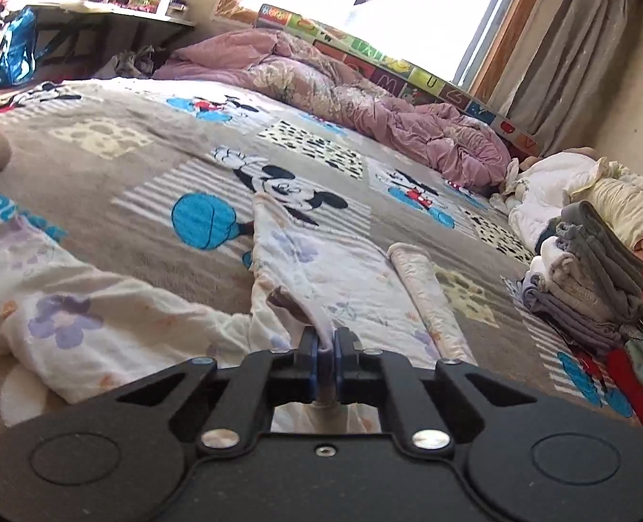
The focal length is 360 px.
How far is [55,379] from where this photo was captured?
0.159 m

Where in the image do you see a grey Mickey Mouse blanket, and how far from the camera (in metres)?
[143, 170], 0.429 metres

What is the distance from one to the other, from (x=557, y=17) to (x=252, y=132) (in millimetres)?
1862

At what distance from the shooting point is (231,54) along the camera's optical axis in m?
1.402

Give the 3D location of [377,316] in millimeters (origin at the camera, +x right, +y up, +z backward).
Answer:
(54, -55, -345)

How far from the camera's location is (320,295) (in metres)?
0.340

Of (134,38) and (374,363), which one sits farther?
(134,38)

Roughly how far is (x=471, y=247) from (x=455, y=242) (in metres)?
0.053

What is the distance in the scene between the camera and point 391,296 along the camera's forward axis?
0.387m

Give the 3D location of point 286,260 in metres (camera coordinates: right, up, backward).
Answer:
(-0.035, 0.001, -0.359)

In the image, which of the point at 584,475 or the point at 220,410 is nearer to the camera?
the point at 584,475

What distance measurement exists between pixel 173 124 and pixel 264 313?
1.711 ft

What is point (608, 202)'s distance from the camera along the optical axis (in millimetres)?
773

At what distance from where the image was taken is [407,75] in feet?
5.317

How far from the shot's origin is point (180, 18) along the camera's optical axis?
4.881 feet

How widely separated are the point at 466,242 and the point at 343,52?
1.342m

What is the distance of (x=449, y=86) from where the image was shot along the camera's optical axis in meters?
1.619
